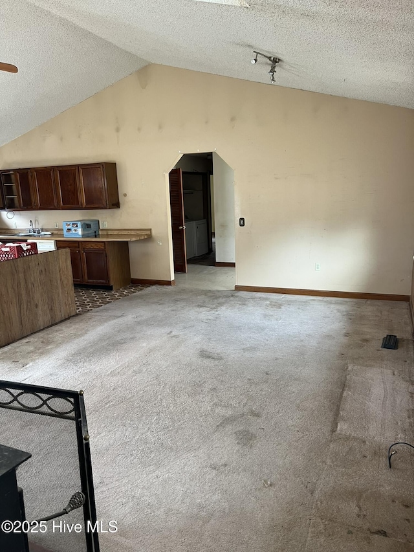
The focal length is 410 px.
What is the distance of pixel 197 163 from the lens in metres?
9.95

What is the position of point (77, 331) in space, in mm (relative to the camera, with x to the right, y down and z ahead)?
(-1495, 644, 4770)

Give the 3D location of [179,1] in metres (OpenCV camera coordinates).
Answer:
(-0.21, -2.11, 3.17)

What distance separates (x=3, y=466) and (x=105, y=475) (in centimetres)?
150

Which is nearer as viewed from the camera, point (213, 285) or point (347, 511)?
point (347, 511)

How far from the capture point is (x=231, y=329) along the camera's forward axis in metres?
4.64

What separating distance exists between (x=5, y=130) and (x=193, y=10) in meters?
4.95

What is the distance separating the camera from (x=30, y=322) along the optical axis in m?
4.73

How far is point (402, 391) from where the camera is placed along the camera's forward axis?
3100 mm

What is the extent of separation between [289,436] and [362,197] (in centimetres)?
383

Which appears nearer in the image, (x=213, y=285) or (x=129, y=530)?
(x=129, y=530)

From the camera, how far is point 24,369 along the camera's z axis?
375 cm

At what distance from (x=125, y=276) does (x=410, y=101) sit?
4838 mm

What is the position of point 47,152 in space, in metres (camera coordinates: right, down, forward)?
(-2.81, -2.18, 7.25)

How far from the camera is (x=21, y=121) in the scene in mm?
6785

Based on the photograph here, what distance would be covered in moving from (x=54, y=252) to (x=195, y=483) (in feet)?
11.9

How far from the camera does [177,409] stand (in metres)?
2.98

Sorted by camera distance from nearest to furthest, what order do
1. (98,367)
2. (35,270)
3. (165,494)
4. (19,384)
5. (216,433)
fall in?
(19,384), (165,494), (216,433), (98,367), (35,270)

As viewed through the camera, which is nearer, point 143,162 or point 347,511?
point 347,511

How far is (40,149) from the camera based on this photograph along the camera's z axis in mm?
7289

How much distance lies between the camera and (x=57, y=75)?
558cm

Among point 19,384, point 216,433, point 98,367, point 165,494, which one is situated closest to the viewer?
point 19,384

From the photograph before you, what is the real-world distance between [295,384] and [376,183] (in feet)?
10.8
